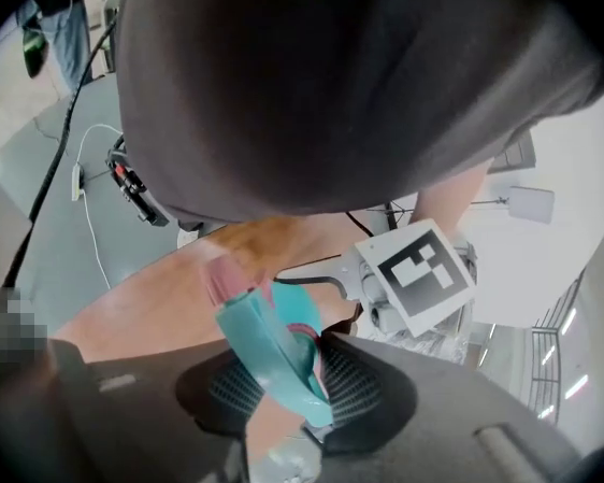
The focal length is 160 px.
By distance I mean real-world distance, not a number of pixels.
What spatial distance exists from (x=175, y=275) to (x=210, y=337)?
133 mm

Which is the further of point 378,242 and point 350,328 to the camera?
point 350,328

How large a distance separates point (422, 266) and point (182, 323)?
14.07 inches

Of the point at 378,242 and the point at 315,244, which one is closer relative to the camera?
the point at 378,242

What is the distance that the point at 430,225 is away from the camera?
0.103 m

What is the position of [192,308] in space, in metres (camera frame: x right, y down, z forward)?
(-0.198, 0.120, 0.247)

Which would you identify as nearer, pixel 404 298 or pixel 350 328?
pixel 404 298

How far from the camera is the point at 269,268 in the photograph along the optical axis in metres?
0.344

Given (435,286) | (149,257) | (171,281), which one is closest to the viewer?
(435,286)

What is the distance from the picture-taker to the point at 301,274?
0.193 metres

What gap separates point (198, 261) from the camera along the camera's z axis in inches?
10.34

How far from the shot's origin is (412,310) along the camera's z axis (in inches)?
4.32

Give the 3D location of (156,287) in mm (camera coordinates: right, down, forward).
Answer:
(-251, 77, 215)

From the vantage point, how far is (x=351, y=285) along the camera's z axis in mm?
168

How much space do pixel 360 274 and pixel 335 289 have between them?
0.306 m

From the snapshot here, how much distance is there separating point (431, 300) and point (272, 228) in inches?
12.42

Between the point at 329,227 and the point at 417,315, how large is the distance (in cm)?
36.8

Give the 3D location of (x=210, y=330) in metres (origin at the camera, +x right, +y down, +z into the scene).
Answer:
(-0.175, 0.169, 0.258)

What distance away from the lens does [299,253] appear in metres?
0.394

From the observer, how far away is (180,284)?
0.240 meters

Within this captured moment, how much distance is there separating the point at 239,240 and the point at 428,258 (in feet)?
0.997

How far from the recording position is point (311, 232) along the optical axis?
1.384ft

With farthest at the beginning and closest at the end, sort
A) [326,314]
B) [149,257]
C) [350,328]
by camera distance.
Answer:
[149,257] → [326,314] → [350,328]
